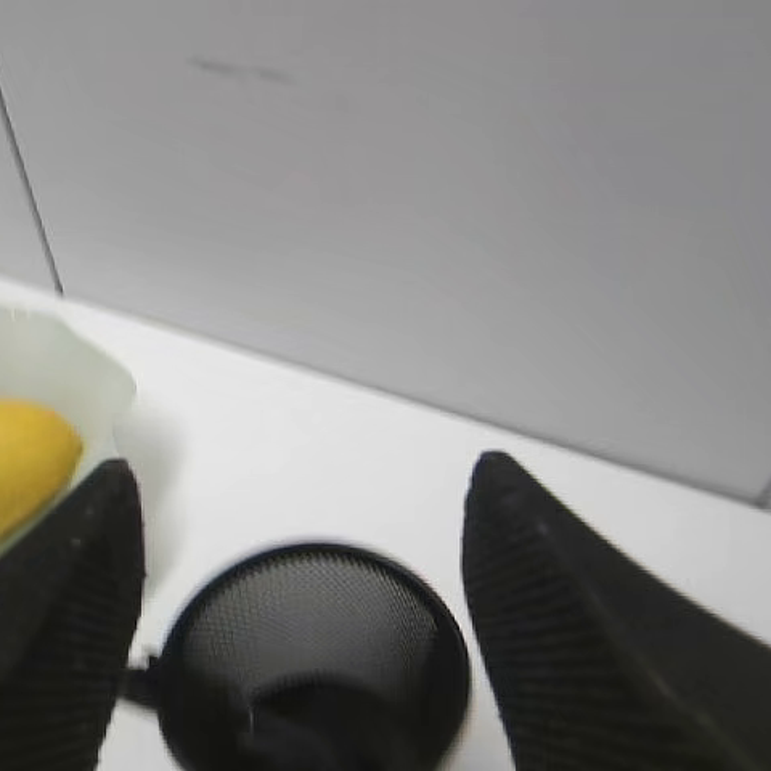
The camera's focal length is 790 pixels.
Measure how far the pen holder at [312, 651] is from the gripper's fingertips. The pen holder is located 4.7 inches from the end effector's fingertips.
